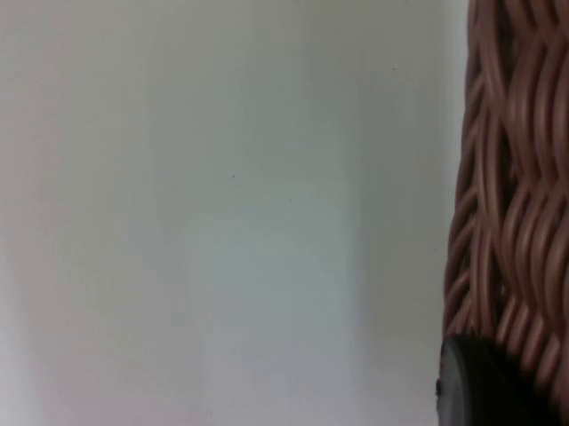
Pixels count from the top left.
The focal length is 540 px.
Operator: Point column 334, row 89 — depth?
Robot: about 25.3 cm
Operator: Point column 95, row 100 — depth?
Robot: about 21.2 cm
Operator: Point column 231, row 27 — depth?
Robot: about 23.0 cm
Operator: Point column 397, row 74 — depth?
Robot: about 26.4 cm
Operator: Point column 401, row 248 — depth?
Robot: about 28.4 cm
